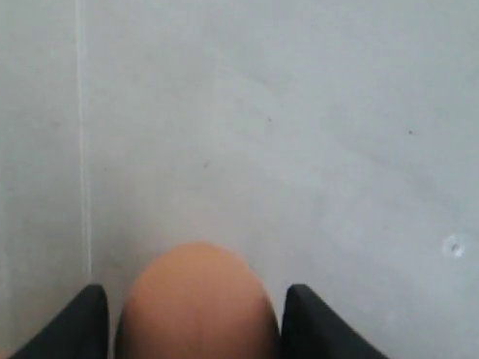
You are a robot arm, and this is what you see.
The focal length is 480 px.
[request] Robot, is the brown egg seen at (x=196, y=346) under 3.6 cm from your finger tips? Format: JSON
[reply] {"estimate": true}
